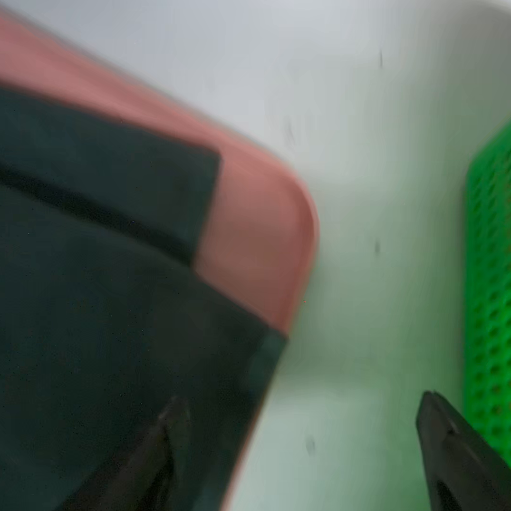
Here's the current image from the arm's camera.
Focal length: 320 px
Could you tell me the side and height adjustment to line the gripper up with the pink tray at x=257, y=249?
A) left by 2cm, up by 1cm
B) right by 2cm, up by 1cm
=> A
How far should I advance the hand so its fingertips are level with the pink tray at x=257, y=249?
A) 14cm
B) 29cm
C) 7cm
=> C
